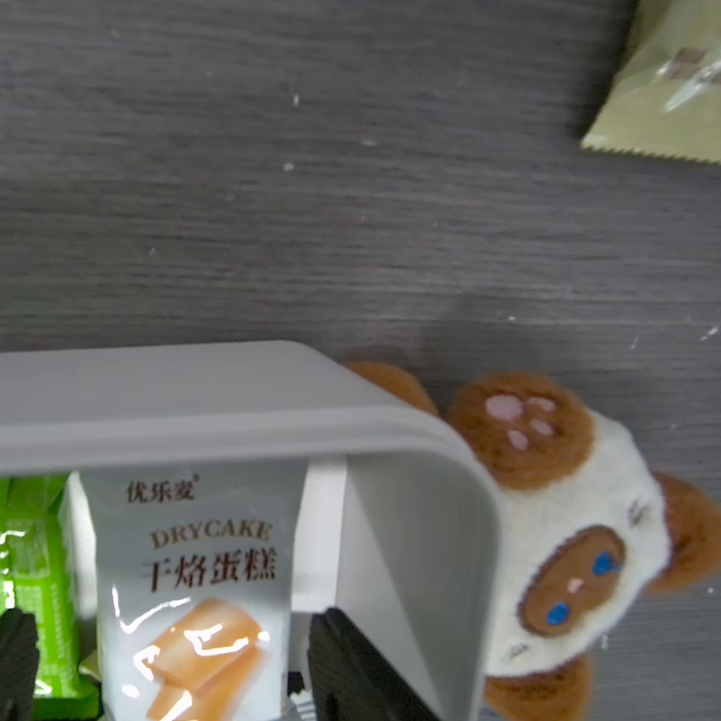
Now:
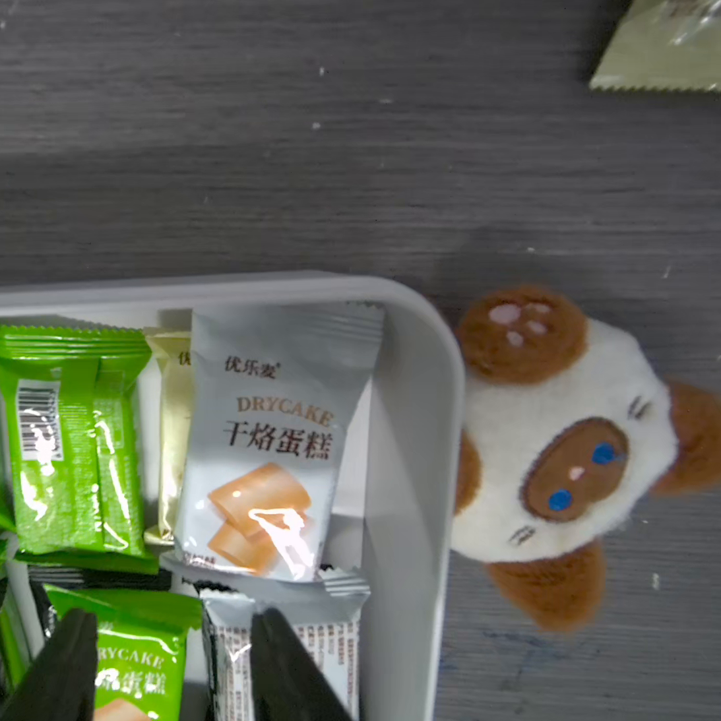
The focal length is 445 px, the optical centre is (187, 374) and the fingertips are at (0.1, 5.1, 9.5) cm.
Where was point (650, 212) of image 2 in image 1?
[625, 281]
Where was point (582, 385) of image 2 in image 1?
[586, 491]
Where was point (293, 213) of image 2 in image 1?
[260, 271]
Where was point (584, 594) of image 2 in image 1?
[574, 707]
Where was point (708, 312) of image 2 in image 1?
[666, 382]
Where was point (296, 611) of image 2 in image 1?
out of view
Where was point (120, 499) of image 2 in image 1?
[46, 637]
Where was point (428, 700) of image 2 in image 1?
out of view
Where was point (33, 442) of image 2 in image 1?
out of view
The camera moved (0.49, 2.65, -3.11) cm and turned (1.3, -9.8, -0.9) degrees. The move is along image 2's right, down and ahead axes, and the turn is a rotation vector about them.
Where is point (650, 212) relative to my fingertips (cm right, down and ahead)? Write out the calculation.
Match in image 1: (625, 281)
Lens distortion: small
Corrected for the turn = (625, 281) rotated by (-1.3, 9.8, 0.9) degrees = (806, 281)
Disparity in x = 806 - 650 = 156 px
Pixels from centre = 806 - 187 = 619 px
Depth = (focal length * move right - pixels from centre * move ahead) / disparity = (445 * 0.49 - 619 * (-3.11)) / 156 = (218.05 - (-1925.09)) / 156 = 2143.14 / 156 = 13.7 cm
Right of the camera ≈ 14.3 cm
Down from the camera ≈ -4.7 cm
From the fingertips = (right, down, depth) - fingertips = (14.3, -4.7, 13.7) - (0.1, 5.1, 9.5) = (14.2, -9.8, 4.2) cm
Between the fingers? no
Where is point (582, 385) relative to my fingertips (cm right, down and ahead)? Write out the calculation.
Match in image 1: (586, 491)
Lens distortion: small
Corrected for the turn = (586, 491) rotated by (-1.3, 9.8, 0.9) degrees = (751, 535)
Disparity in x = 751 - 582 = 169 px
Pixels from centre = 751 - 187 = 564 px
Depth = (focal length * move right - pixels from centre * move ahead) / disparity = (445 * 0.49 - 564 * (-3.11)) / 169 = (218.05 - (-1754.04)) / 169 = 1972.09 / 169 = 11.7 cm
Right of the camera = (x - centre x) * depth / focal length = (582 - 187) * 11.7 / 445 = 10.4 cm
Down from the camera = (y - centre y) * depth / focal length = (385 - 374) * 11.7 / 445 = 0.3 cm
From the fingertips = (right, down, depth) - fingertips = (10.4, 0.3, 11.7) - (0.1, 5.1, 9.5) = (10.3, -4.8, 2.2) cm
Between the fingers? no
